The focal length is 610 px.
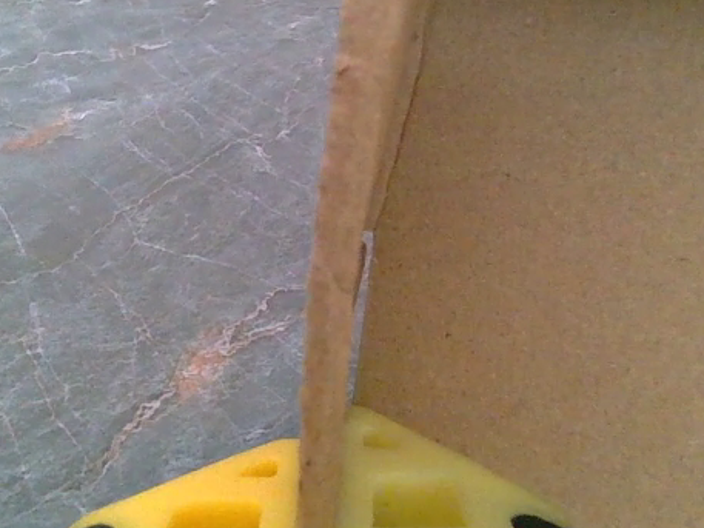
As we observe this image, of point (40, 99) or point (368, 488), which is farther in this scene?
point (40, 99)

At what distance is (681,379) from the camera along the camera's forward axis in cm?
11.5

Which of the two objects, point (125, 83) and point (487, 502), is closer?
point (487, 502)

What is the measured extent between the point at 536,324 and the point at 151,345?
0.091 m

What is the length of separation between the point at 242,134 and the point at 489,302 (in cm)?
11.9

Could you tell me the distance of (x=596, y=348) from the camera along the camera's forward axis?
116mm

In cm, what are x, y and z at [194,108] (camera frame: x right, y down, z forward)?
(-5.6, -5.5, 20.9)

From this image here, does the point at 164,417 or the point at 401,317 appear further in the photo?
the point at 164,417

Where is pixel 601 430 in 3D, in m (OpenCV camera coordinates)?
(0.044, 0.029, 0.113)

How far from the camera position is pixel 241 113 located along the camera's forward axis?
0.211m

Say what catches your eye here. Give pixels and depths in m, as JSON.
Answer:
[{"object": "box", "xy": [561, 242], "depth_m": 0.119}]

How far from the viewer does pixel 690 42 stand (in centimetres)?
11.9

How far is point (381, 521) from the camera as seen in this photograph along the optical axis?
74 mm

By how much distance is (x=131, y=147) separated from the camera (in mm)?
191

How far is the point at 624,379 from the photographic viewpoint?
115 mm

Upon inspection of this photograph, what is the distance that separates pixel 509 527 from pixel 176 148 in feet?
0.536

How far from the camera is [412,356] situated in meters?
0.116
